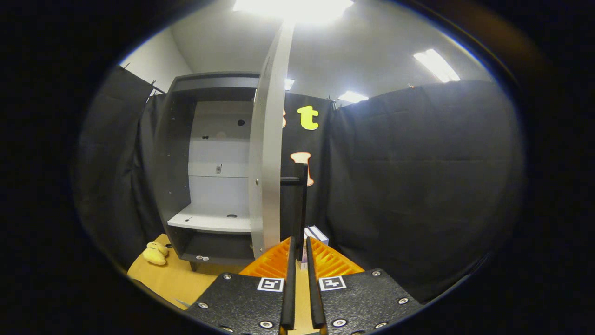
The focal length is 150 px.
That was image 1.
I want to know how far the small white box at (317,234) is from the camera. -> 61.0cm
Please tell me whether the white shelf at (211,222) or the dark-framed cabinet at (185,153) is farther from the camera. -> The dark-framed cabinet
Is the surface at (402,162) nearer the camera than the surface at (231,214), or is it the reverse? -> The surface at (231,214)
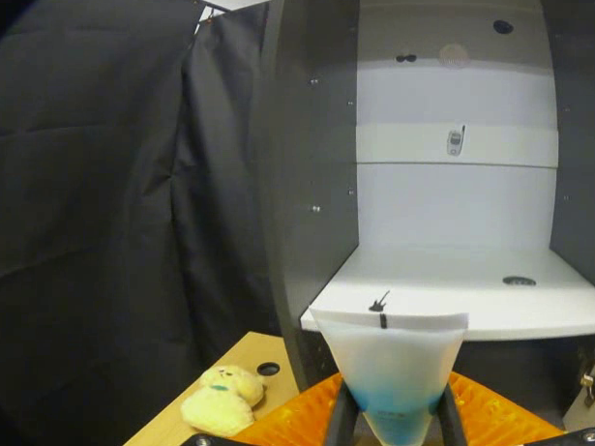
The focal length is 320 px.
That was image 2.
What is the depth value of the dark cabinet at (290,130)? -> 30.2cm
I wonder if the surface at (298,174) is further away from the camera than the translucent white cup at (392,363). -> Yes
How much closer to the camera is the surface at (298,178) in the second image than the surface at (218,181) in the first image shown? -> 36.4cm
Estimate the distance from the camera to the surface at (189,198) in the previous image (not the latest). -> 62.4cm
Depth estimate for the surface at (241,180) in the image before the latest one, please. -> 72.9cm
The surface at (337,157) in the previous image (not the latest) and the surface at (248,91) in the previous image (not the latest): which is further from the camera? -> The surface at (337,157) in the previous image (not the latest)
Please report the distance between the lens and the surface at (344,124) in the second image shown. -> 46.2cm
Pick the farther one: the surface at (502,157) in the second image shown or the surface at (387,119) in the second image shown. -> The surface at (387,119) in the second image shown
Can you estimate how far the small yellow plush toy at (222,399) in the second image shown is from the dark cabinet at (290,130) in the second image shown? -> 47.3cm
